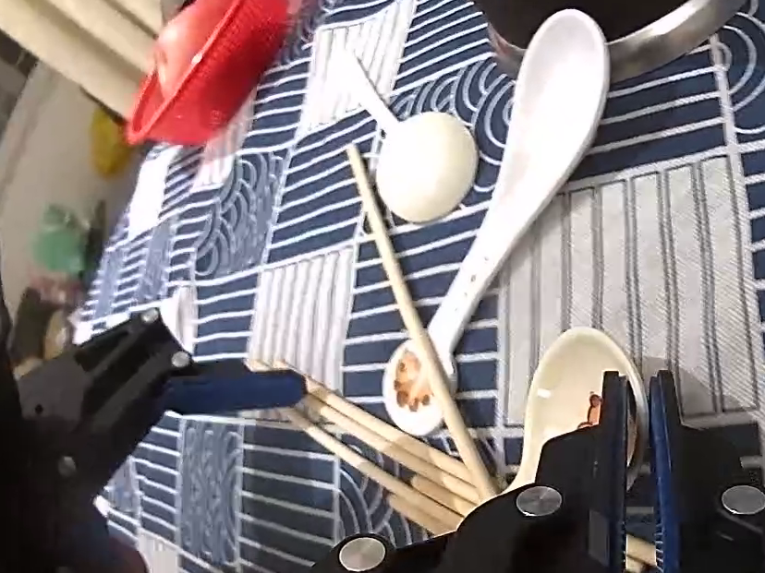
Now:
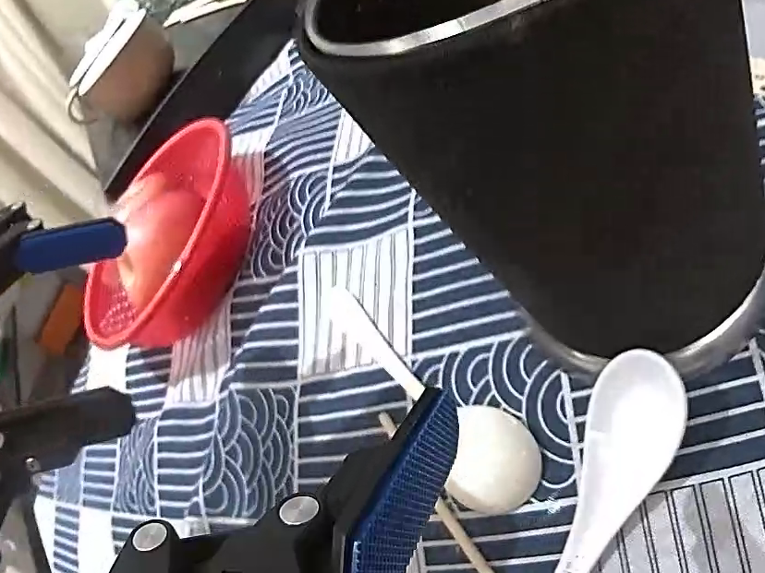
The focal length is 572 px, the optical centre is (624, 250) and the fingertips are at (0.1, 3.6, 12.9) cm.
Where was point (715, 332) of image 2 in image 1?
[668, 19]
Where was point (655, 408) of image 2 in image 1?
[576, 72]
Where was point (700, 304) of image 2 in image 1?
out of view
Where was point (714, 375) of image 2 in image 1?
[667, 68]
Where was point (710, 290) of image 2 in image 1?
out of view
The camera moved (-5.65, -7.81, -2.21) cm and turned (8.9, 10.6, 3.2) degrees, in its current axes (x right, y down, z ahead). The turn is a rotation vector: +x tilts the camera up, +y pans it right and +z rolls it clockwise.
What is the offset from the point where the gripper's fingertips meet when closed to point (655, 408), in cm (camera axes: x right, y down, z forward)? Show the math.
Same point in image 1: (576, 72)
Lens distortion: small
Without the rotation = (576, 72) rotated by (-8.9, -10.6, -3.2) degrees = (462, 167)
Disparity in y = 167 - 408 = -241 px
Pixels from centre = 167 - 250 = -83 px
Depth = (focal length × move down - pixels from centre × move ahead) / disparity = (572 × (-7.81) - (-83) × (-2.21)) / (-241) = (-4467.32 - 183.43) / (-241) = -4650.75 / (-241) = 19.3 cm
Right of the camera ≈ 1.1 cm
Down from the camera ≈ 5.5 cm
Offset = (right, down, depth) - fingertips = (1.1, 5.5, 19.3) - (0.1, 3.6, 12.9) = (1.0, 1.9, 6.4) cm
Between the fingers? no
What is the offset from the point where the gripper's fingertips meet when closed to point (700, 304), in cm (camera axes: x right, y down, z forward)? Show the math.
Same point in image 1: out of view, so can't triangulate
Depth ≈ 18.8 cm
Right of the camera = (x - centre x) × depth / focal length = (700 - 624) × 18.8 / 572 = 2.5 cm
Down from the camera = (y - centre y) × depth / focal length = (304 - 250) × 18.8 / 572 = 1.8 cm
Offset = (right, down, depth) - fingertips = (2.5, 1.8, 18.8) - (0.1, 3.6, 12.9) = (2.4, -1.8, 5.9) cm
Between the fingers? no
